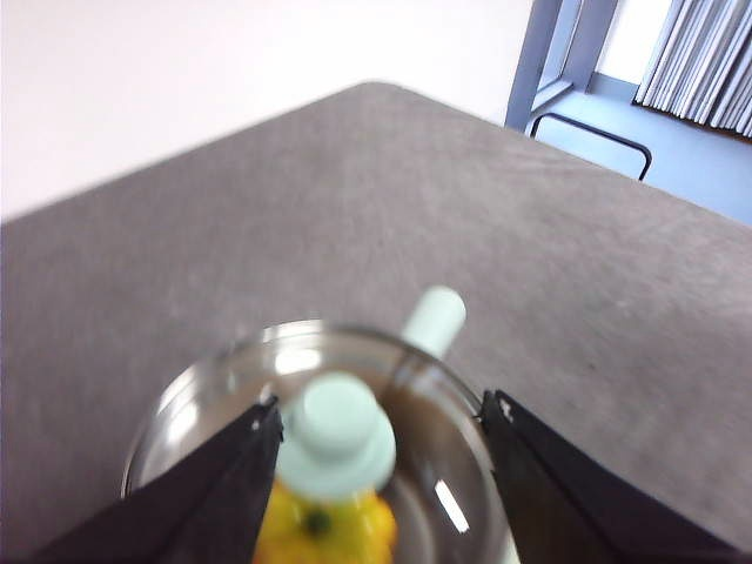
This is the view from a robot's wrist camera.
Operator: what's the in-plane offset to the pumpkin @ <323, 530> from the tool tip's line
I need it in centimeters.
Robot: 2.8 to the left, 11.4 down
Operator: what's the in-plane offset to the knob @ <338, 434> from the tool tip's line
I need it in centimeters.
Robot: 1.7 to the left, 4.7 down
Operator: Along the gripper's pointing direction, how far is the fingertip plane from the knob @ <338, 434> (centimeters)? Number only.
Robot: 5.6
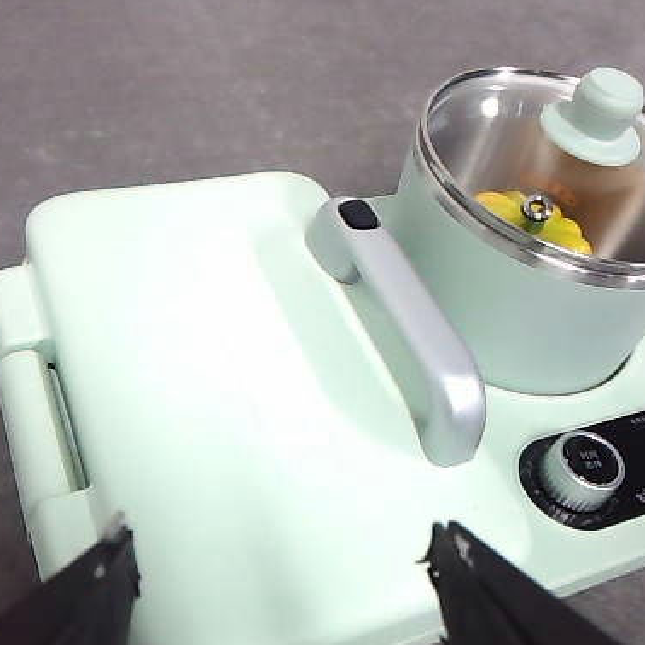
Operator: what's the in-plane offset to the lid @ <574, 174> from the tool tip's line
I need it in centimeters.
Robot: 14.1 to the right, 2.4 up
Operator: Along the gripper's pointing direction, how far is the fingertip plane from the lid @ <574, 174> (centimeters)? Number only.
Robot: 28.8
